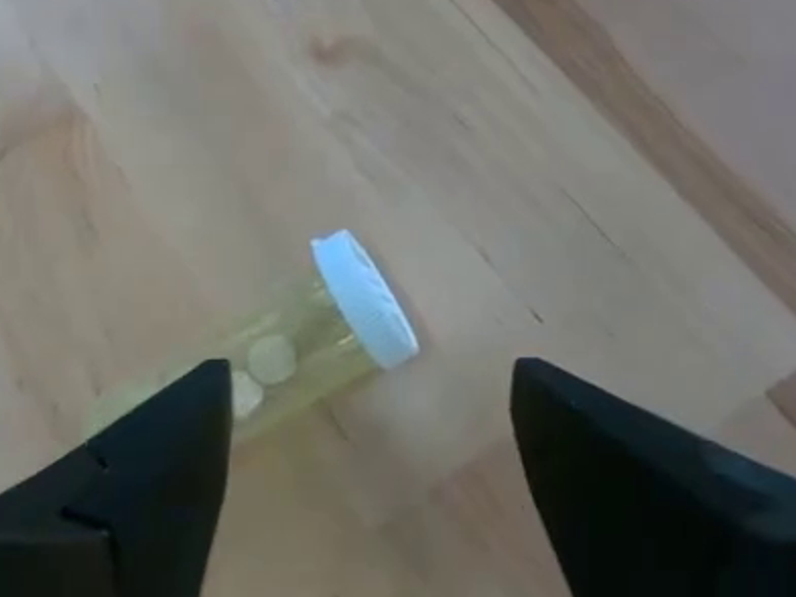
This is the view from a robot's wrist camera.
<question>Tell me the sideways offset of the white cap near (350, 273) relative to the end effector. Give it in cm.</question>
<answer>0.6 centimetres to the left</answer>
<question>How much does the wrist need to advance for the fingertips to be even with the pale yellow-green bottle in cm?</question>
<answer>2.7 centimetres</answer>
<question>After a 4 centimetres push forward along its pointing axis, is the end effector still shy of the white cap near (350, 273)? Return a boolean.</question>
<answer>false</answer>
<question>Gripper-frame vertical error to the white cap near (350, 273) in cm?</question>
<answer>1.4 centimetres up</answer>
